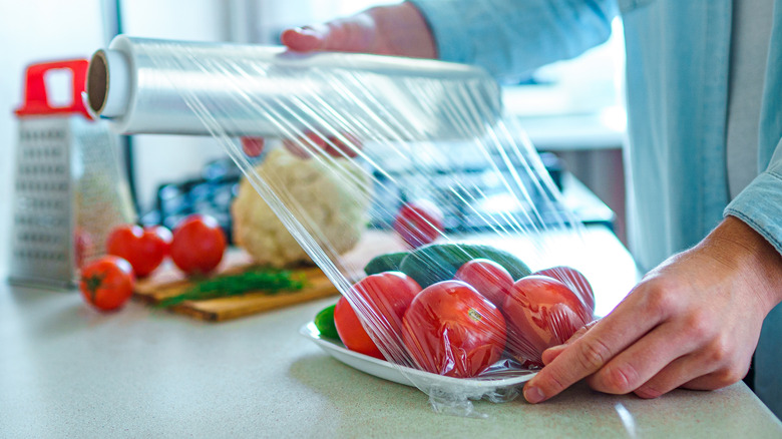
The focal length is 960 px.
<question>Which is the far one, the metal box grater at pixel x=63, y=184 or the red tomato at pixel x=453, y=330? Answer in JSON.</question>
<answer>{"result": "metal box grater"}</answer>
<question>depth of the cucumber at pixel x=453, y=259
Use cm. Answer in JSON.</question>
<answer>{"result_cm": 65.9}</answer>
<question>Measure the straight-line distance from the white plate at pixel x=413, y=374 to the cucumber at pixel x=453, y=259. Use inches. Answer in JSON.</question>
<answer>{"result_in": 3.5}</answer>
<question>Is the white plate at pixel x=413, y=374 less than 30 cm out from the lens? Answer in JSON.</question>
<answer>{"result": false}</answer>
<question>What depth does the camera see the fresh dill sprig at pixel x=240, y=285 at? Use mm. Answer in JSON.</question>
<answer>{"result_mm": 919}</answer>
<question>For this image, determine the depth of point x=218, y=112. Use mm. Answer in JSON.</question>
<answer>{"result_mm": 683}</answer>
